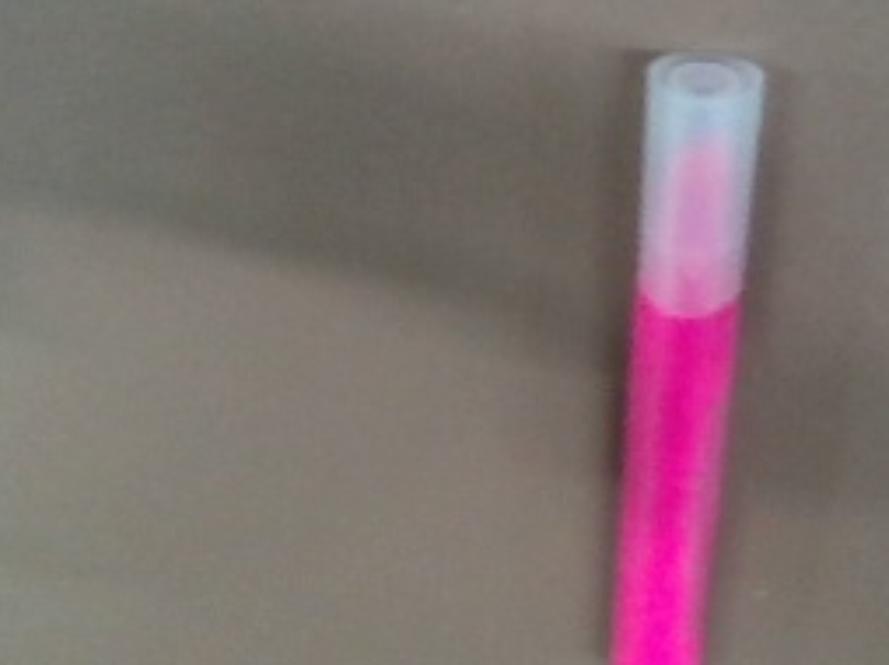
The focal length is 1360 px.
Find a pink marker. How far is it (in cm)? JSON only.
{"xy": [705, 99], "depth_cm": 18.2}
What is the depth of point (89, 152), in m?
0.208
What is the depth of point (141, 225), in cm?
21.4
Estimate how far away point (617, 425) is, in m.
0.224
